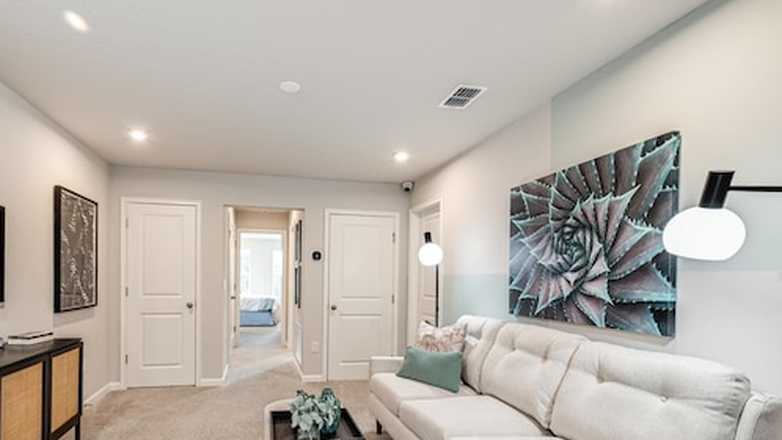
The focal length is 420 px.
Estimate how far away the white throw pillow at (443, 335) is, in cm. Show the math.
Edge pixels: (416, 335), (465, 339)
Real size ≈ 37.6 cm
Size in pixels = √((465 - 416)² + (339 - 335)²) = 49 px
Depth = focal length · real size / size in pixels = 420 · 37.6 / 49 = 322.3 cm
